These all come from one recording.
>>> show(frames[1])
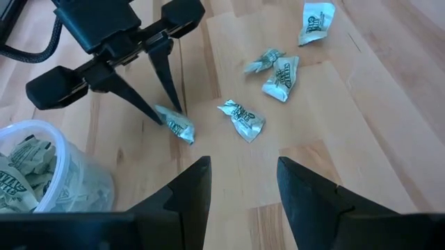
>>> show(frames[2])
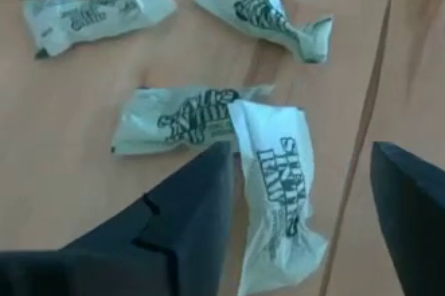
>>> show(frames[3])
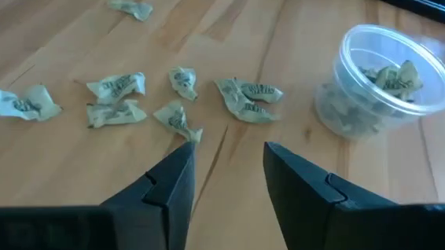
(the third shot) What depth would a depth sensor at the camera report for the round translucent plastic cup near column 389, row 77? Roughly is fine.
About 223 mm
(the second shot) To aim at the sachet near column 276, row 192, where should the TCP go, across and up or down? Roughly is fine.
Left: 9 mm, then down: 18 mm
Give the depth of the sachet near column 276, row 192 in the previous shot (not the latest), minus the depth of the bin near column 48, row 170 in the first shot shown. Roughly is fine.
-57 mm
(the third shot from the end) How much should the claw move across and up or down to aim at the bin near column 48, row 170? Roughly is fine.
Left: 157 mm, then down: 42 mm
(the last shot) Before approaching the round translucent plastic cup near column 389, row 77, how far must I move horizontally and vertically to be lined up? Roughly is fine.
Right: 147 mm, then up: 5 mm
